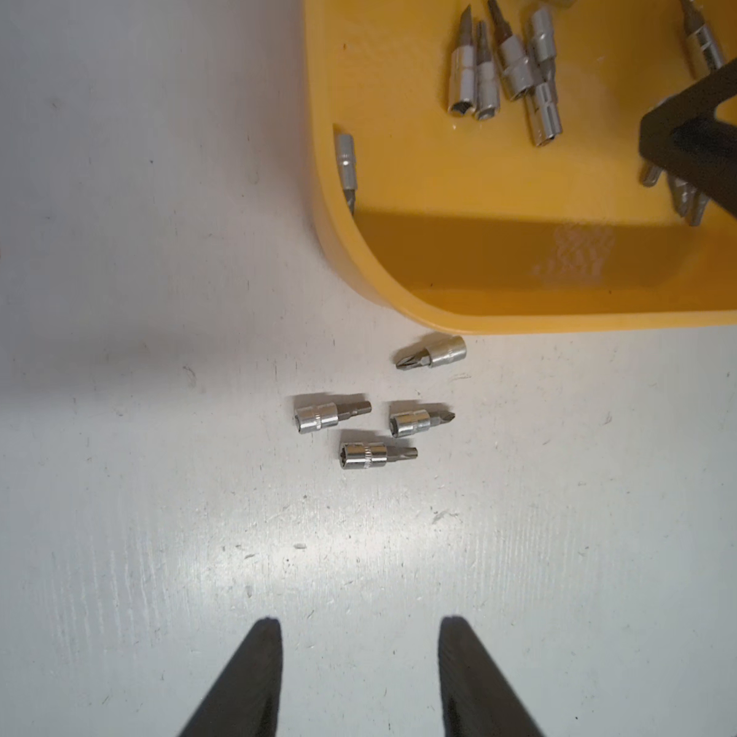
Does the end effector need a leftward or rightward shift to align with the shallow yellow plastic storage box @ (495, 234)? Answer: right
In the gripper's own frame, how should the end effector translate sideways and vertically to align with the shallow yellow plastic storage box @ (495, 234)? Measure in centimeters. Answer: right 8.2 centimeters and up 5.8 centimeters
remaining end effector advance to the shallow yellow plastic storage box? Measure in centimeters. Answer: about 14.5 centimeters
